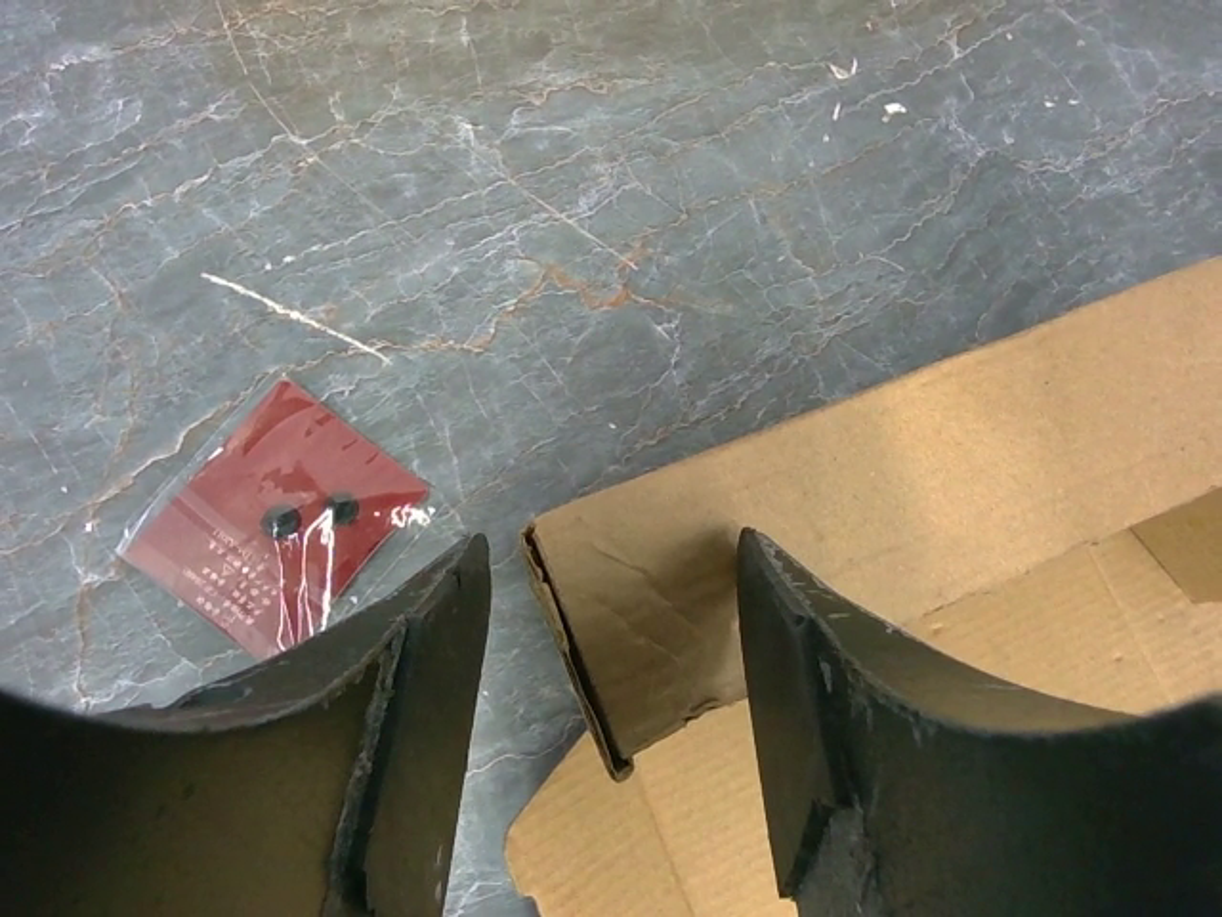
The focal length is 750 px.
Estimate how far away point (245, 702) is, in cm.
7.2
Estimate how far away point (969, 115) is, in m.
0.286
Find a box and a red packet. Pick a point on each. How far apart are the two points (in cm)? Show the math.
Box: pixel (1016, 497), depth: about 16.0 cm
Red packet: pixel (260, 543), depth: about 22.5 cm
Offset in the image plane: about 19.5 cm
Depth offset = 22.5 - 16.0 = 6.5 cm
Total distance = sqrt(offset in the image plane^2 + depth offset^2) = sqrt(19.5^2 + 6.5^2) = 20.6 cm
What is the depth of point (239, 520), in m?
0.226
